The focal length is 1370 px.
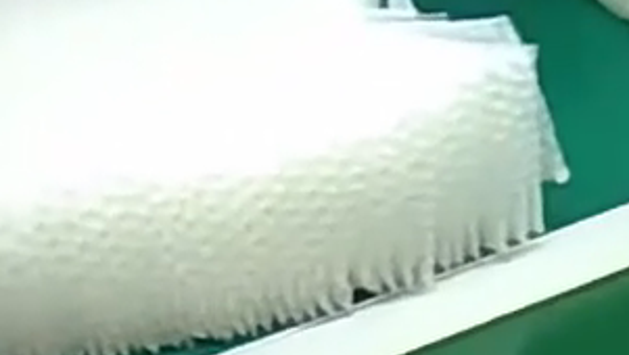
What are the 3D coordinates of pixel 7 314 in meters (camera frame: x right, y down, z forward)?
(-0.154, 0.069, 0.699)

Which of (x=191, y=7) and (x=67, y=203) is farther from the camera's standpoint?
(x=191, y=7)

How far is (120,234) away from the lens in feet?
2.23

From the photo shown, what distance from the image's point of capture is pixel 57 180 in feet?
2.26

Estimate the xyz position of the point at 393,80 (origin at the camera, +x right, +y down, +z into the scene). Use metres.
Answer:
(0.041, -0.050, 0.710)

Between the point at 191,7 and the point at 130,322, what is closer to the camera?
the point at 130,322

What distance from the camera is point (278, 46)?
2.509ft

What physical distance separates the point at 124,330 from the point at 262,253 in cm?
8.4

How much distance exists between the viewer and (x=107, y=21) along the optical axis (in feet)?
2.55

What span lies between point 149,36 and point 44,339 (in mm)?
179

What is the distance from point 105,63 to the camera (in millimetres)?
759

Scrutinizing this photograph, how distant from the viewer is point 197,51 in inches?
30.26

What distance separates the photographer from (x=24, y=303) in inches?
27.40

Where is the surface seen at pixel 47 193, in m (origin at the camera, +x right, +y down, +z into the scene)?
(-0.131, 0.008, 0.680)

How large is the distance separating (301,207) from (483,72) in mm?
116

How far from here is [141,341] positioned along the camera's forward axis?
2.380ft

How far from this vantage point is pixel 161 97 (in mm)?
739

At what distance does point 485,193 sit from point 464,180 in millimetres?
21

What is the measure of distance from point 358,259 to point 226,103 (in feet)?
0.35

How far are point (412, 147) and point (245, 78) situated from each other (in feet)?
0.34

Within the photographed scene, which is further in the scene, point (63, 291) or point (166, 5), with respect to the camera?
point (166, 5)
